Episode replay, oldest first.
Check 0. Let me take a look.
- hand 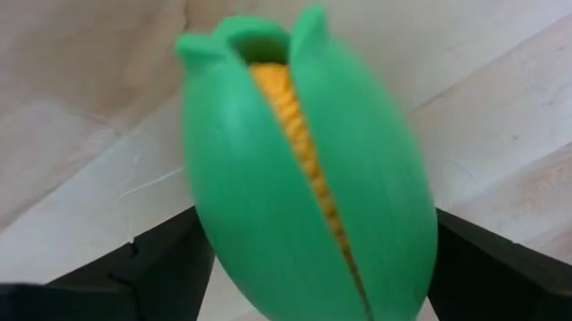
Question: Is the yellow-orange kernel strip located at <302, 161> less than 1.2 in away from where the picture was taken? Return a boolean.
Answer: false

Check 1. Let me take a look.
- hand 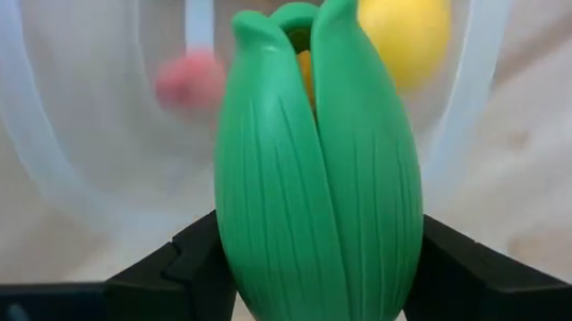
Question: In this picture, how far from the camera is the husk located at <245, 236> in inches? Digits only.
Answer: 2.9

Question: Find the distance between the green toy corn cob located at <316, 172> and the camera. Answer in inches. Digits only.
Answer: 2.7

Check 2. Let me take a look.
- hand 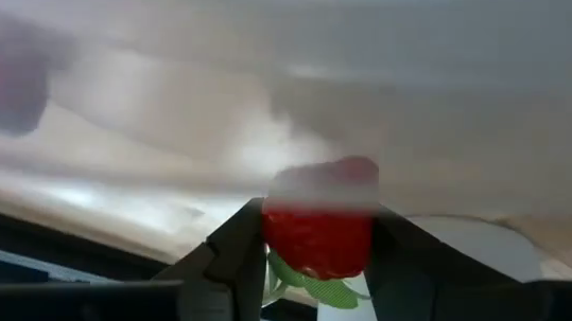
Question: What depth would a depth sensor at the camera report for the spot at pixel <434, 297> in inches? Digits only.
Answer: 2.4

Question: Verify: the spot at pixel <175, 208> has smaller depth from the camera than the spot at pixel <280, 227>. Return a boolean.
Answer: false

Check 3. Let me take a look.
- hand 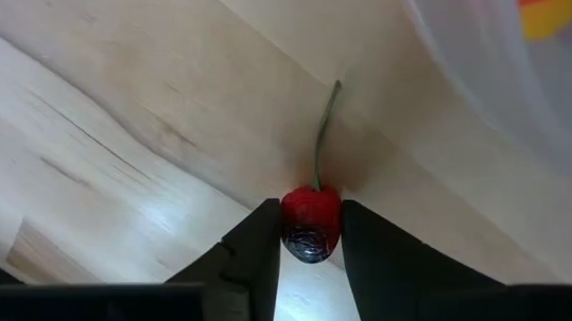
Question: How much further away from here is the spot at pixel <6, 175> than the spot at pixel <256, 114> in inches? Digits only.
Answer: 1.5

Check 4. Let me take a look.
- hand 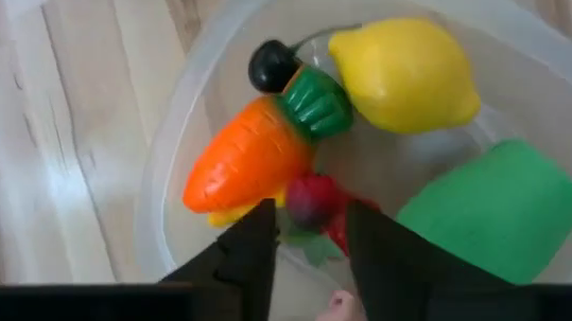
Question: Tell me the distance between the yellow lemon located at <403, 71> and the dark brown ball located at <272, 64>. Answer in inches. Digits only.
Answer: 2.3

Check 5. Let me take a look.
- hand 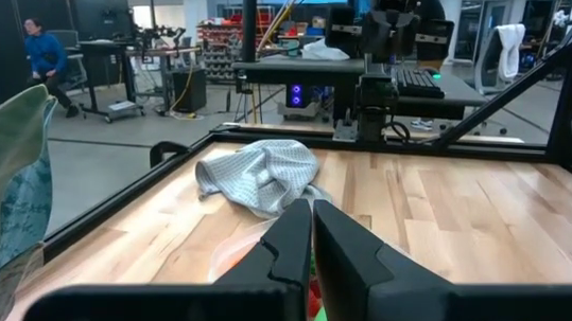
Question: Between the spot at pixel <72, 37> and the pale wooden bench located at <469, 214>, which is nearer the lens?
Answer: pale wooden bench located at <469, 214>

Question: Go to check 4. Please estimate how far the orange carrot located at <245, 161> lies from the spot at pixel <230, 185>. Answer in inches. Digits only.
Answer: 0.5

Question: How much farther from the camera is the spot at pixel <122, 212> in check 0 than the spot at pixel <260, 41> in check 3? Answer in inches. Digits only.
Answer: 1.5

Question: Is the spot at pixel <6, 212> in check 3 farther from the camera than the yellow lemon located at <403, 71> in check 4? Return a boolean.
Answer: true

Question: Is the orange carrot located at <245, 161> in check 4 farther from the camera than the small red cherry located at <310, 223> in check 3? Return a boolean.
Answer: true

